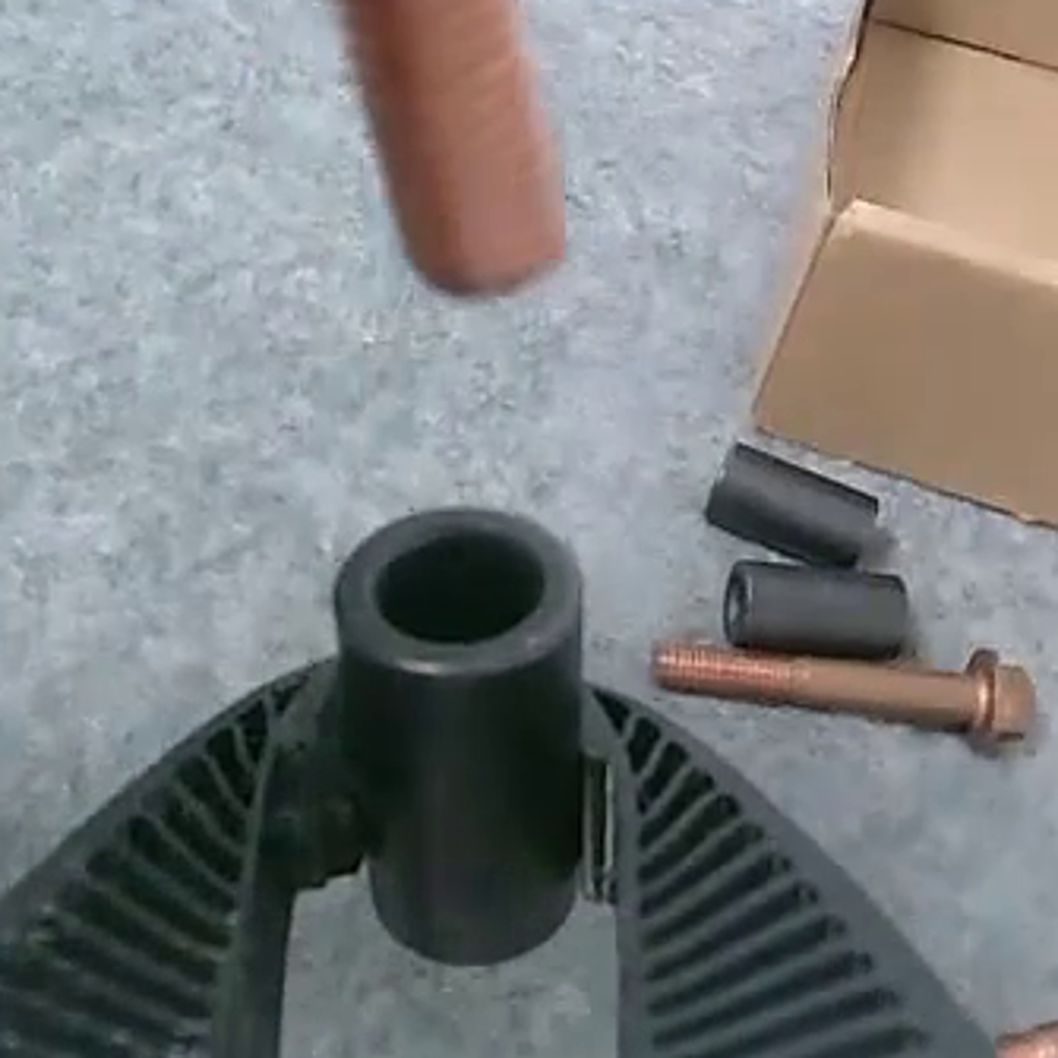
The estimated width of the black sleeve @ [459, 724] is 0.020 metres.
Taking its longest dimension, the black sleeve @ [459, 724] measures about 0.042 metres.
